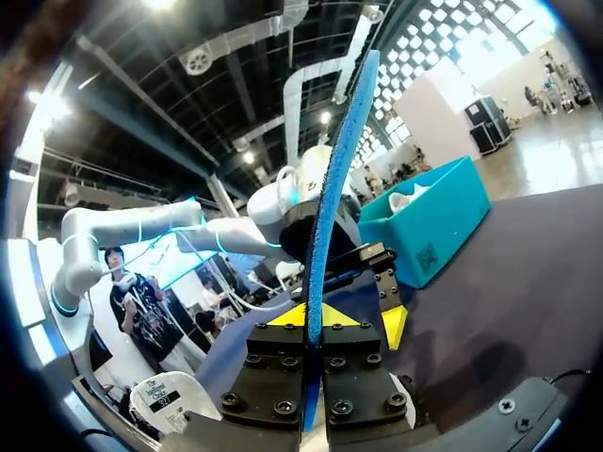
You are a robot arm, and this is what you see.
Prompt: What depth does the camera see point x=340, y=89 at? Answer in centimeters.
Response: 561.9 cm

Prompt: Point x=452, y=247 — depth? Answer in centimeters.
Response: 31.2 cm

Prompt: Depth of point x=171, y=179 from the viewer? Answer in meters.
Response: 5.334 m

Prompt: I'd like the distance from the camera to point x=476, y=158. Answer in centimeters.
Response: 362.8 cm

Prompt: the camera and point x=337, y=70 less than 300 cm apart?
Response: nope

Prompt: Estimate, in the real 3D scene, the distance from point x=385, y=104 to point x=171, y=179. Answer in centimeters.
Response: 781.6 cm

